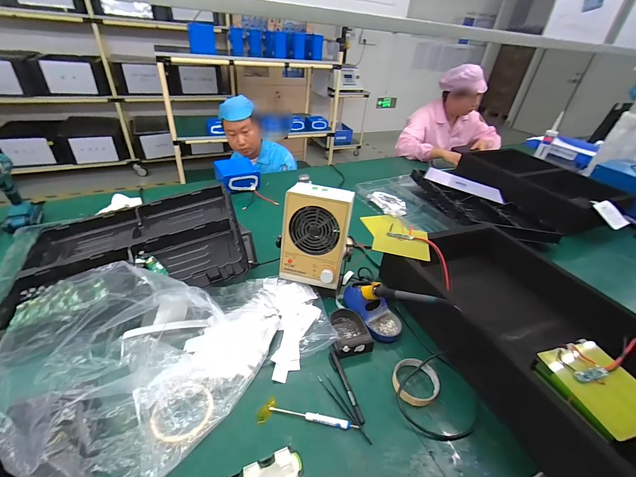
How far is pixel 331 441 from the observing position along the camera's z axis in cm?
46.5

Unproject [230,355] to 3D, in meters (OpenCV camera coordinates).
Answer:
(-0.164, 0.218, 0.551)

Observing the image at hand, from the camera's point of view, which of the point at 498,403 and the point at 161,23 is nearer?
the point at 498,403

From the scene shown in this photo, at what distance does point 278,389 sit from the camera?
0.523 metres

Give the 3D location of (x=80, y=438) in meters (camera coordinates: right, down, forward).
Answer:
(-0.300, 0.252, 0.372)

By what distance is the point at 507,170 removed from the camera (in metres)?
1.204

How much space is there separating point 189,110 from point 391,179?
2044mm

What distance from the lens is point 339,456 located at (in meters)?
0.451

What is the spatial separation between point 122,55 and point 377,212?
2335 mm

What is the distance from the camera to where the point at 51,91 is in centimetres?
206.3

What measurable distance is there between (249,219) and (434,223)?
64.1 cm

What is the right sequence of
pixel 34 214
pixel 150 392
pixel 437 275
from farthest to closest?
pixel 34 214
pixel 437 275
pixel 150 392

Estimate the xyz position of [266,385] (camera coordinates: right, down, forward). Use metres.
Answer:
(-0.092, 0.264, 0.527)

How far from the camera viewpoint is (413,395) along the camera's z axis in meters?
0.531

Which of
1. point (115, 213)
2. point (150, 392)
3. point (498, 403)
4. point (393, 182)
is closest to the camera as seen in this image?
point (150, 392)

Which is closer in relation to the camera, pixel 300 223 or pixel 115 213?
pixel 300 223

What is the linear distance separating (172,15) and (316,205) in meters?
2.317

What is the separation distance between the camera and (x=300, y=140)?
2569 millimetres

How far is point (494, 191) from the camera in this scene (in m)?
1.118

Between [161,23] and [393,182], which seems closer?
[393,182]

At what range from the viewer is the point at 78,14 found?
1.927m

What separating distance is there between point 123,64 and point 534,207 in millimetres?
2776

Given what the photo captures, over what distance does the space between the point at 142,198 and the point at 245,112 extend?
1.965ft
